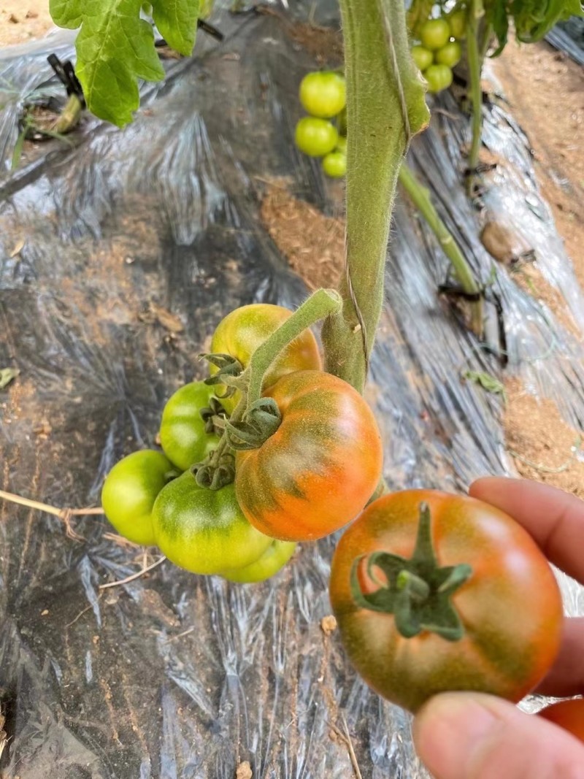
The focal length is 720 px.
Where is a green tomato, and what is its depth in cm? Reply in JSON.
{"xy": [205, 528], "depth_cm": 31.2}
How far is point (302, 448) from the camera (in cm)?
24.5
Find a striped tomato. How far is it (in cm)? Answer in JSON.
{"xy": [312, 460], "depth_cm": 24.3}
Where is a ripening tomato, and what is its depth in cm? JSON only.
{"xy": [444, 599], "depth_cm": 20.9}
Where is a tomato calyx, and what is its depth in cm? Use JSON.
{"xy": [411, 585], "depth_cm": 20.8}
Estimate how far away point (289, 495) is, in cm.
24.4
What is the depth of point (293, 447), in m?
0.25
